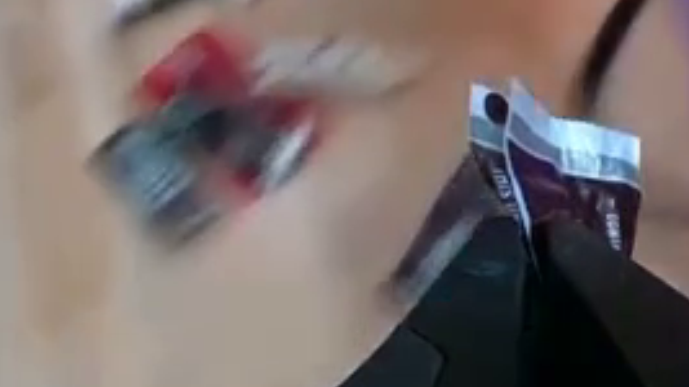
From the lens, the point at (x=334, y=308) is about 13 inches away.
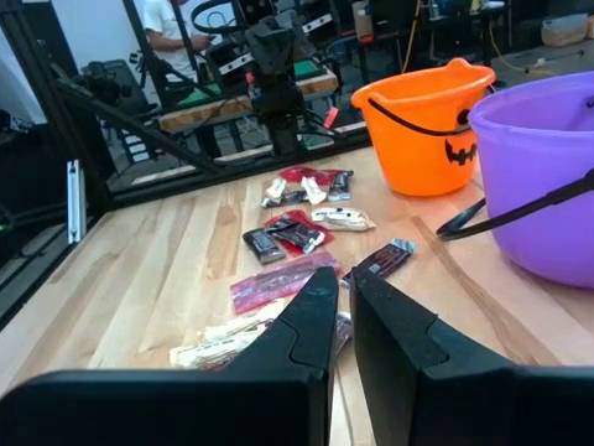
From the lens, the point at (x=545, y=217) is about 11 inches away.
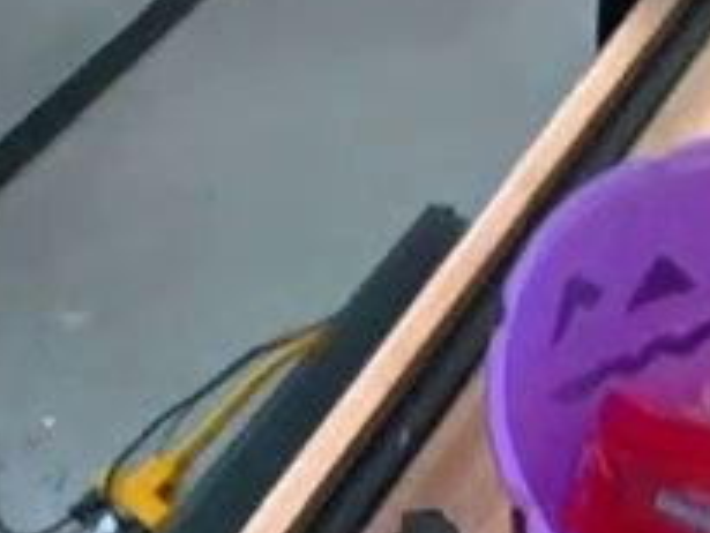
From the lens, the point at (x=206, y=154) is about 68 inches away.
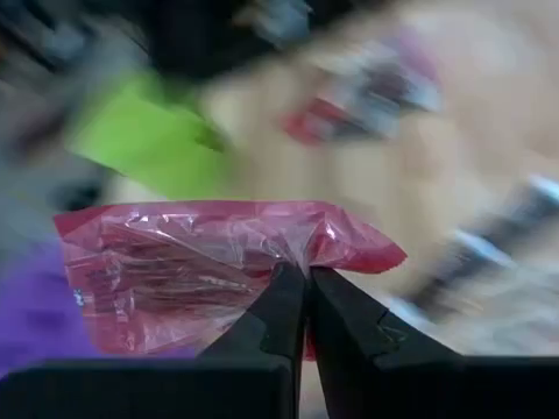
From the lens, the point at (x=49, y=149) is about 120 inches away.
